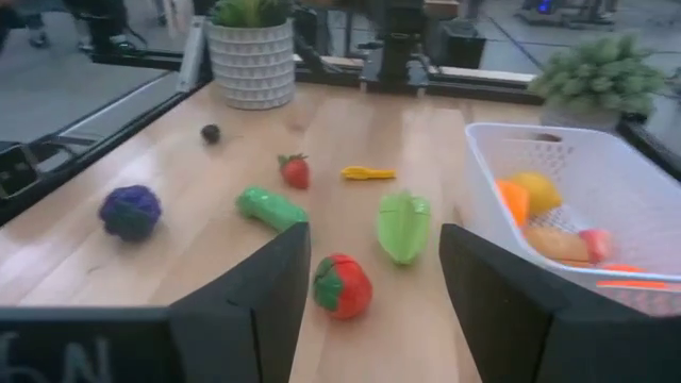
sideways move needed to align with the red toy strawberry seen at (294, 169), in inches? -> left by 2.4in
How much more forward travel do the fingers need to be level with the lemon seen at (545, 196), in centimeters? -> around 21.8cm
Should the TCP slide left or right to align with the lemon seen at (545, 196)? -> right
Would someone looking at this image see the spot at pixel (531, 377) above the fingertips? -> no
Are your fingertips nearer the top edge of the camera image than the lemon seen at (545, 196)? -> no
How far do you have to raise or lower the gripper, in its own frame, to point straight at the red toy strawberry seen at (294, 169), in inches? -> down by 2.3in
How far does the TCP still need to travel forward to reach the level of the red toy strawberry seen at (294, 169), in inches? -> around 10.7in
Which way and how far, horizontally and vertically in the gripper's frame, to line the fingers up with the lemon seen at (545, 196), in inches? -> right by 7.5in, down by 2.7in
